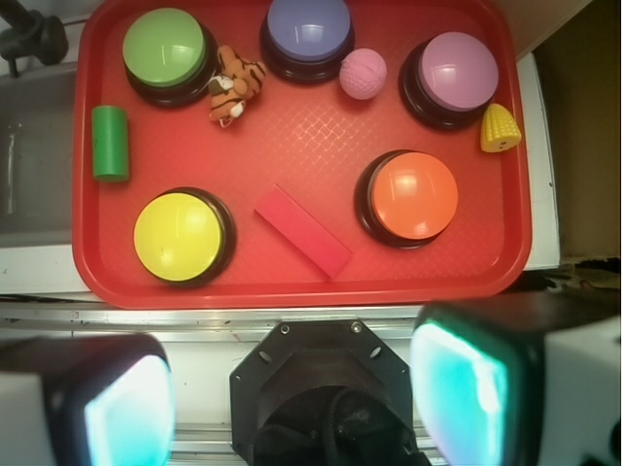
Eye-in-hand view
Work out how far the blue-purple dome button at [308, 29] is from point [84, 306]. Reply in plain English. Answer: ~31.5cm
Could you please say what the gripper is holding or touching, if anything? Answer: The gripper does not appear to be holding anything.
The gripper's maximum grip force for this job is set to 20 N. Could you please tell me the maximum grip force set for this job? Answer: 20 N
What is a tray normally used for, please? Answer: A tray is normally used for holding or carrying items together.
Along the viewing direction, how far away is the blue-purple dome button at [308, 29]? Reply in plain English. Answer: It's roughly 25.6cm from the lens.
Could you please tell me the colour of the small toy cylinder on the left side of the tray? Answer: Green
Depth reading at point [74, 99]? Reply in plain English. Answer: Somewhere near 29.4cm.
